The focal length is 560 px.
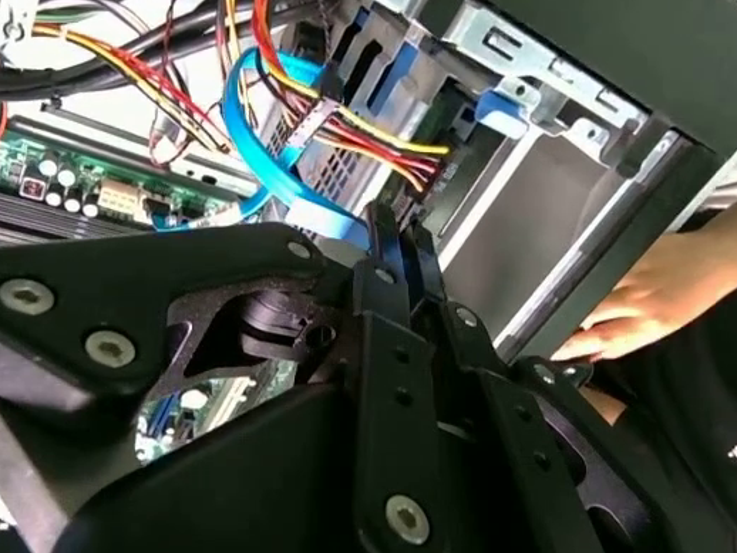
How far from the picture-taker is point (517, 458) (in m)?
0.084

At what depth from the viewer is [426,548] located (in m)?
0.063

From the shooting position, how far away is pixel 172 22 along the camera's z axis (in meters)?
0.222

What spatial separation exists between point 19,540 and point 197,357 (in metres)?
0.327

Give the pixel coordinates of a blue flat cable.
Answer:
(269, 157)

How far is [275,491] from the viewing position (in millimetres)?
69

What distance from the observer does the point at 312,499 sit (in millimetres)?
70

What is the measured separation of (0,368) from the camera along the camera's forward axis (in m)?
0.064

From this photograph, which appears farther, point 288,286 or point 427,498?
point 288,286

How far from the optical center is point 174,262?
0.090 meters

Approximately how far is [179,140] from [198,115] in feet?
0.195

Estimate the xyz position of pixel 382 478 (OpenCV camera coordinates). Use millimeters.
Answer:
(2, 25, 68)

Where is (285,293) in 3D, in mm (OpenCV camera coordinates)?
(-17, 3, 111)

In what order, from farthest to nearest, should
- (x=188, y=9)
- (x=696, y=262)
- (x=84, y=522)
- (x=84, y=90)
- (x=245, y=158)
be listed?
(x=696, y=262) > (x=188, y=9) > (x=84, y=90) > (x=245, y=158) > (x=84, y=522)

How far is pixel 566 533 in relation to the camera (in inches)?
2.90

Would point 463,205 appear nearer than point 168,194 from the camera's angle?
Yes

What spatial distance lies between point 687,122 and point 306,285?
5.78 inches

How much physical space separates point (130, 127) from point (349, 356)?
0.825 ft
